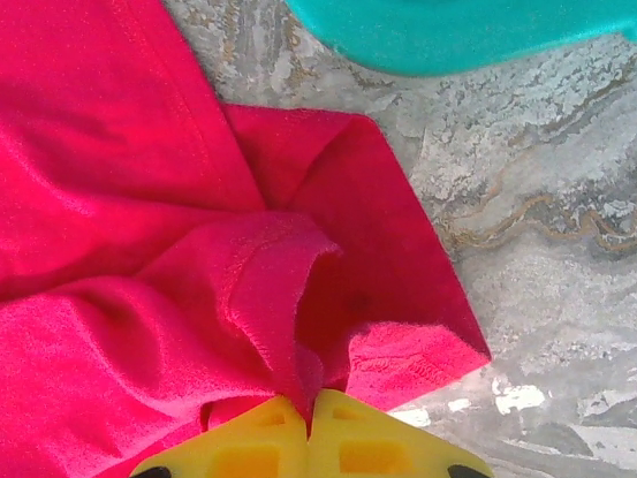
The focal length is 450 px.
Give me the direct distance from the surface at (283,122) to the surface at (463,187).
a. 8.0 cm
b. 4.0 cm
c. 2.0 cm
a.
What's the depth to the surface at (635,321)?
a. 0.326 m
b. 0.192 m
b.
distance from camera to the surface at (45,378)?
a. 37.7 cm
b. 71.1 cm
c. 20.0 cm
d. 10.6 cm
c.
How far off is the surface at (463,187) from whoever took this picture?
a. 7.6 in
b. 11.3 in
a.
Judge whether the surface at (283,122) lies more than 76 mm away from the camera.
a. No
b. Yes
b.
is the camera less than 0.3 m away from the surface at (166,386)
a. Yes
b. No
a.
